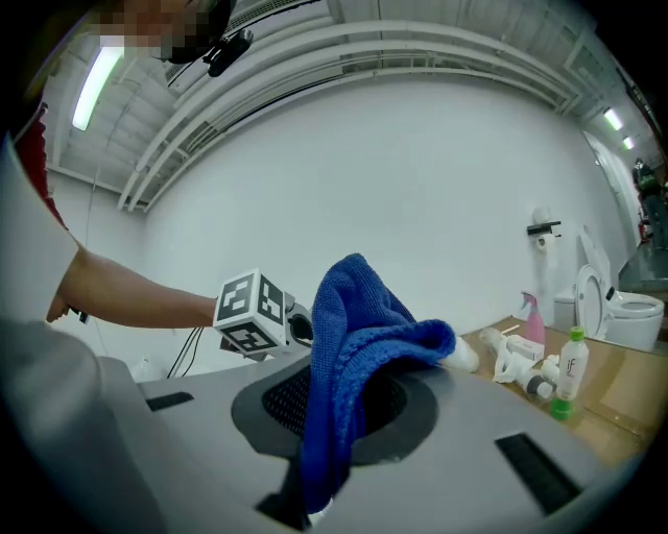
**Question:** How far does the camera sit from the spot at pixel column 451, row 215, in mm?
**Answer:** Approx. 705 mm.

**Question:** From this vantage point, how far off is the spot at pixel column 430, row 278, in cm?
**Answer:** Approx. 70.4 cm.

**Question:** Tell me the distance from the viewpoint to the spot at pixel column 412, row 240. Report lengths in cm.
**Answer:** Approx. 73.9 cm.

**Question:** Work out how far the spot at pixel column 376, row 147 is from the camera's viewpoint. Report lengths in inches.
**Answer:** Approx. 32.6 in.

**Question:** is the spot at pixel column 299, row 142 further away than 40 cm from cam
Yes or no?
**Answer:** Yes.

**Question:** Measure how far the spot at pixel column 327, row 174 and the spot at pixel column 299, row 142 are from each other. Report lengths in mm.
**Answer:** Approx. 426 mm.

